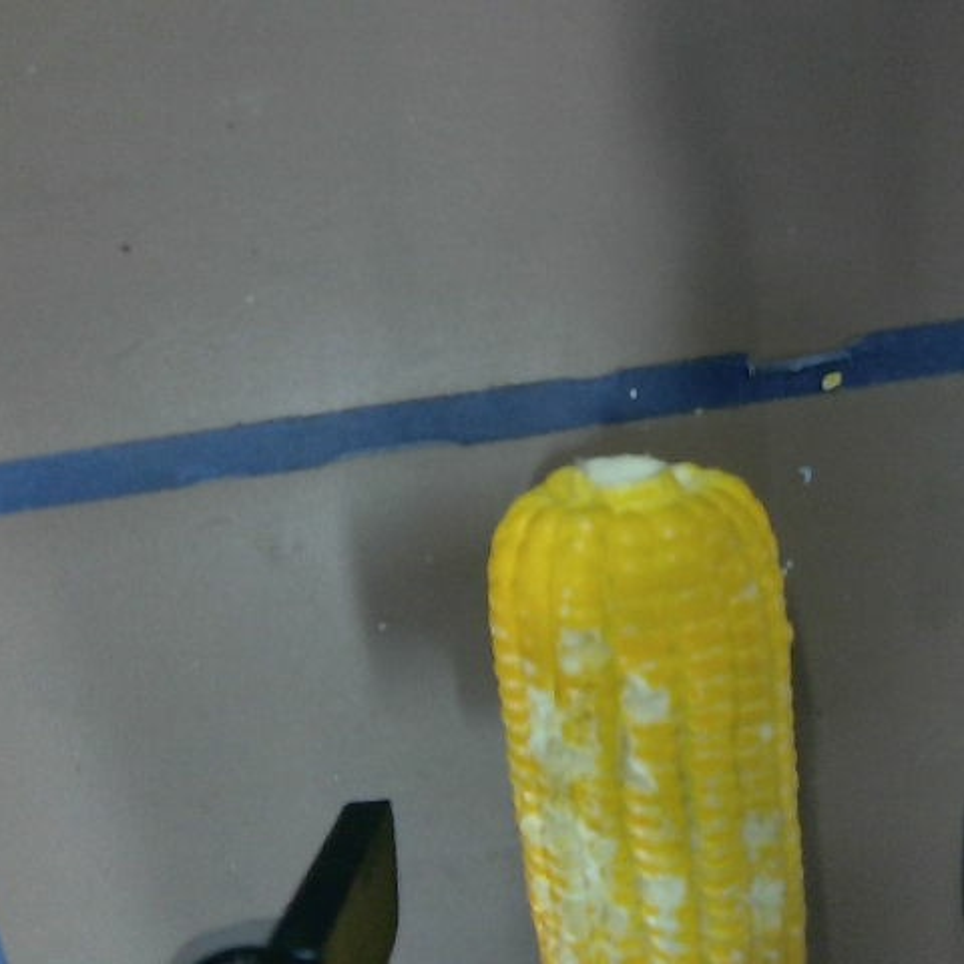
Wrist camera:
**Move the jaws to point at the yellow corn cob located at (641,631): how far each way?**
Left: 0.2 inches, up: 1.5 inches

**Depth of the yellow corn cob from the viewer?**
5.3 inches

